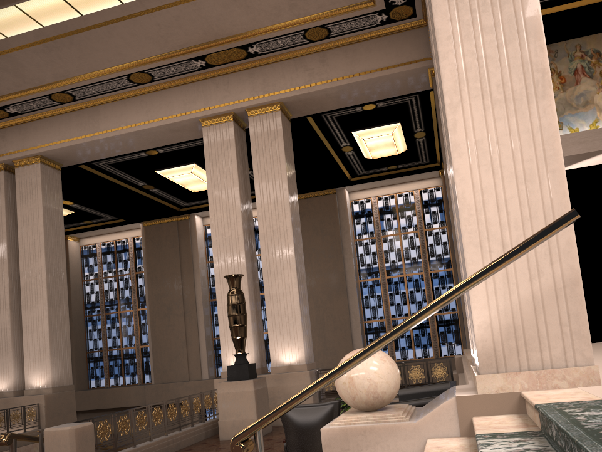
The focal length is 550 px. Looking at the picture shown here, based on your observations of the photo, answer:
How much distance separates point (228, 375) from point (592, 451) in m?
8.06

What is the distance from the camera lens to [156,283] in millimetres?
19049

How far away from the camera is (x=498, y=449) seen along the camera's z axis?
8.03 ft

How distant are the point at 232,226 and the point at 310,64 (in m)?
3.53

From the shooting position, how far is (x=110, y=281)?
2031 centimetres

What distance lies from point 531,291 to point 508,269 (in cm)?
20

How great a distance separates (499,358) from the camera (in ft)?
11.6

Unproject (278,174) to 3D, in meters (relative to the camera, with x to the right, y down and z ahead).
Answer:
(-0.45, -1.01, 11.25)

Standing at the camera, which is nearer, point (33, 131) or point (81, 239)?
point (33, 131)

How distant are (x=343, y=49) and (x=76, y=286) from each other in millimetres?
14046

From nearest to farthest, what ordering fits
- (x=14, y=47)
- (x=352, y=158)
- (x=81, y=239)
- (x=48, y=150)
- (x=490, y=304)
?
1. (x=490, y=304)
2. (x=14, y=47)
3. (x=48, y=150)
4. (x=352, y=158)
5. (x=81, y=239)

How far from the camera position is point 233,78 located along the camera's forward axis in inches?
462

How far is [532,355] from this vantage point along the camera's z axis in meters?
3.50

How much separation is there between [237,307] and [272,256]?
1.78 meters

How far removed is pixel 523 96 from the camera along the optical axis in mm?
3836

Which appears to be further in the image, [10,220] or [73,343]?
[73,343]

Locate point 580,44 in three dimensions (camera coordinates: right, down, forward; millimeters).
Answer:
(4942, -3174, 10195)

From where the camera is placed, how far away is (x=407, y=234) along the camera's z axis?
1767 centimetres

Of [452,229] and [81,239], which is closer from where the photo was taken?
[452,229]

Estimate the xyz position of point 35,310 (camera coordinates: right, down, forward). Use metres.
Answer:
(-5.95, 1.88, 12.25)

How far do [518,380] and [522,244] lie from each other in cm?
102

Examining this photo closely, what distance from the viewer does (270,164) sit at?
11.3m

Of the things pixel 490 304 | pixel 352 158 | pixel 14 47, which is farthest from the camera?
pixel 352 158
